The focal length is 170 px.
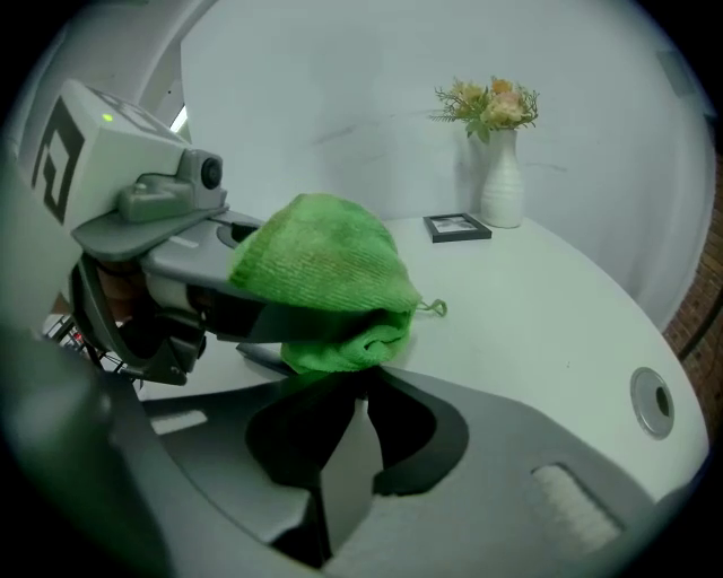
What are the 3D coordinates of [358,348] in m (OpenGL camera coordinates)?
(-0.002, -0.035, -0.091)

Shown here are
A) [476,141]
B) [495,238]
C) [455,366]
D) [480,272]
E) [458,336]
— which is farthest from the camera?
[476,141]

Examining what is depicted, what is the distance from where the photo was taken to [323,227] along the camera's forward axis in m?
0.062

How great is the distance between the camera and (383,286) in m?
0.075

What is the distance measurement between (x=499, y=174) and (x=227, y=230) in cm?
43.2

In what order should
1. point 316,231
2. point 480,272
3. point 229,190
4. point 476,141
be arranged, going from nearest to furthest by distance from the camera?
point 316,231 < point 480,272 < point 476,141 < point 229,190

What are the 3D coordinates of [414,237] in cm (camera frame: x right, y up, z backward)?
(10.7, 10.0, -34.1)

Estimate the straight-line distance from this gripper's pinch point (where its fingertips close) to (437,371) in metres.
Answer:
0.063

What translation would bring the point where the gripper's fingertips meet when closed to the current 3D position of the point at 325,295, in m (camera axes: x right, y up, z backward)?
(-0.006, 0.050, 0.046)

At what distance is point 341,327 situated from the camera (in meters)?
0.094

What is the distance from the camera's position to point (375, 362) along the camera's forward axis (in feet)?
0.262

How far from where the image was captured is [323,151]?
1.408 ft

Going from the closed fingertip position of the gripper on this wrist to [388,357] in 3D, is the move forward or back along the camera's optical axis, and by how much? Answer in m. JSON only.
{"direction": "back", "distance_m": 0.023}

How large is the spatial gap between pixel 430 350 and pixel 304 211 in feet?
0.431

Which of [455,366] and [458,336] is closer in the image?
[455,366]

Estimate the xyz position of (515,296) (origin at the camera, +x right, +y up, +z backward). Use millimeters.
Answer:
(164, -12, -147)

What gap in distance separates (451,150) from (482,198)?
17.1cm

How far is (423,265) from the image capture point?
24.1cm

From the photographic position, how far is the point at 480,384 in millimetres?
94

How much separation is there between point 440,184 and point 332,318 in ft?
1.617

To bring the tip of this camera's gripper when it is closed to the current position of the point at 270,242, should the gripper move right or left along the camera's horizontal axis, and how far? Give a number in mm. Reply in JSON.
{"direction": "left", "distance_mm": 23}

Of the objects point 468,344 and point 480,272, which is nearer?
point 468,344

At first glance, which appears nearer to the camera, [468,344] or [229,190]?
[468,344]

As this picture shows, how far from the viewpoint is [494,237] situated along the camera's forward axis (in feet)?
0.877

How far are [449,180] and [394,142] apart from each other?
17.9 centimetres

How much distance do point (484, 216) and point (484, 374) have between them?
1.227 ft

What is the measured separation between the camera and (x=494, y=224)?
30.7 centimetres
